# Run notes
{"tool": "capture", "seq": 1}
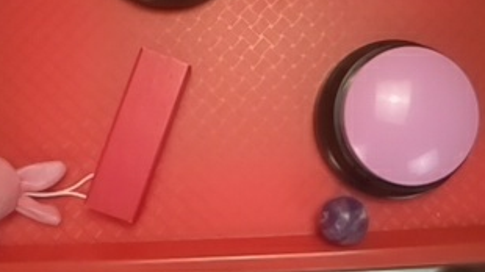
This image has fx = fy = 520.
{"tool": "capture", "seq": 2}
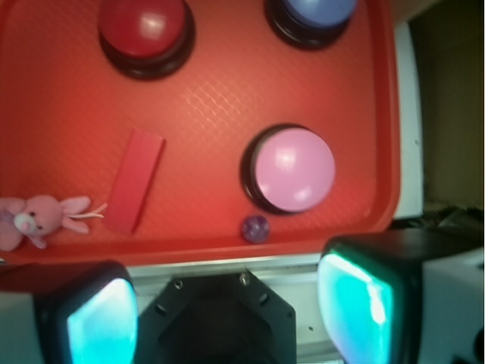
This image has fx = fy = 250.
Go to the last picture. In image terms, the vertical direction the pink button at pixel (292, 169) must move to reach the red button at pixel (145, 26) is up.
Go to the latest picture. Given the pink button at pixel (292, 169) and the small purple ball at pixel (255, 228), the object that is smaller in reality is the small purple ball.
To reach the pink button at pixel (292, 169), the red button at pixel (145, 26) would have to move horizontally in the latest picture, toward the right.
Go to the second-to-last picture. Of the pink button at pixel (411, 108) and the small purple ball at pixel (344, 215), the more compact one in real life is the small purple ball.
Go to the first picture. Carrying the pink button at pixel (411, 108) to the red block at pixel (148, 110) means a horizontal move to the left in the frame.
